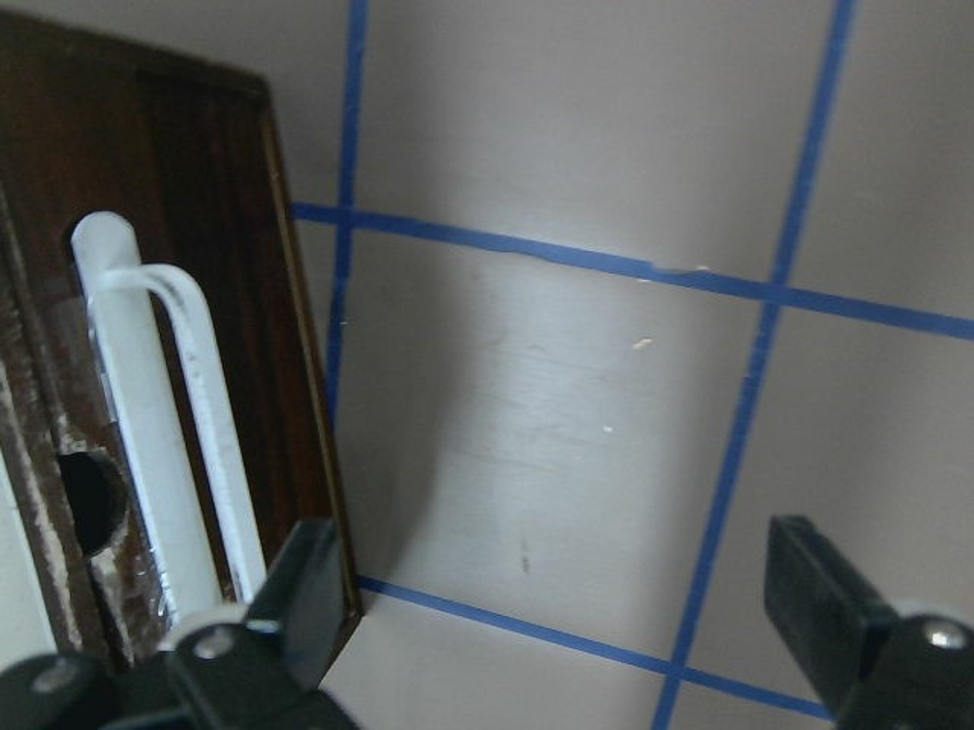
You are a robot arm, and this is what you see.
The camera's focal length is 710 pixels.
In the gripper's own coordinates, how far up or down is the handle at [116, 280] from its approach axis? 4.7 cm up
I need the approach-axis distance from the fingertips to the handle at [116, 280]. 10.8 cm
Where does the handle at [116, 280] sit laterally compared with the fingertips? 15.3 cm to the left
